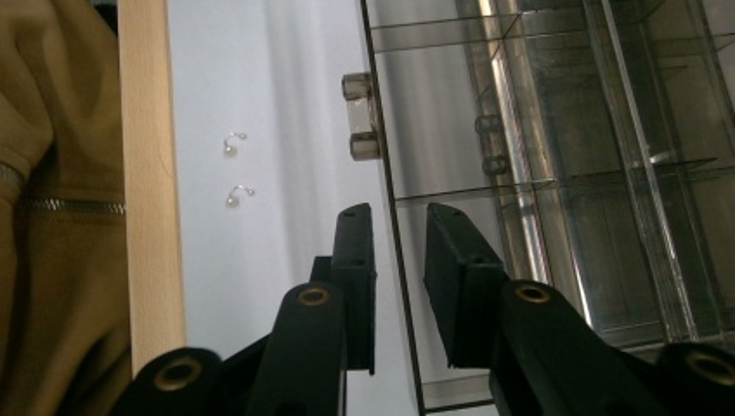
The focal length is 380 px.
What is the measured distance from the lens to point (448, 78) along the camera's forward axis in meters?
0.245

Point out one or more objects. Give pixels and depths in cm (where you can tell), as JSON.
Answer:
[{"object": "box", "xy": [538, 174]}, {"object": "small latch", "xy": [361, 118], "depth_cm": 15.0}, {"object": "tan sleeve", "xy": [52, 215], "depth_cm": 22.8}]

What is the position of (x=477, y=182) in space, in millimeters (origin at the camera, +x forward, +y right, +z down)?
(237, 70, -16)

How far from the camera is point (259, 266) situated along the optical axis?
217 millimetres

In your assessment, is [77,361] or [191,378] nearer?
[191,378]

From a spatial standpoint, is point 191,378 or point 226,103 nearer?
point 191,378

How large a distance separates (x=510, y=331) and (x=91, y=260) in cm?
25.5

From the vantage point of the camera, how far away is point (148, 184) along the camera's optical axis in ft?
0.772

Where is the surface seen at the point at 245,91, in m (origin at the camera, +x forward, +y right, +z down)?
(0.232, -0.075, -0.072)

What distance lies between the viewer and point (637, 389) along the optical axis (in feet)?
0.162

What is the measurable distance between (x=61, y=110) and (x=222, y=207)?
11.6 centimetres

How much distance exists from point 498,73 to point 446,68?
0.039 meters

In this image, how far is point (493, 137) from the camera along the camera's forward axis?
22.1 cm

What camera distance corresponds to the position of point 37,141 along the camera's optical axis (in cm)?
19.5

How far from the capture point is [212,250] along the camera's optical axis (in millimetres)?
216

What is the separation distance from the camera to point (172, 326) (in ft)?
0.726

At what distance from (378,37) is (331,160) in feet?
0.290
